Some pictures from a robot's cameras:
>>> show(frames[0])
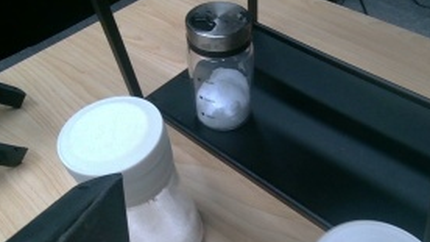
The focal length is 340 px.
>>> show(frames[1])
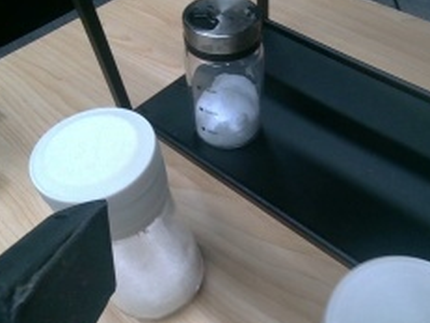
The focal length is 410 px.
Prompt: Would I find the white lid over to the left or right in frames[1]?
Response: left

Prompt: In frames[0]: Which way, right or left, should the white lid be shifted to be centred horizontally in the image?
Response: right

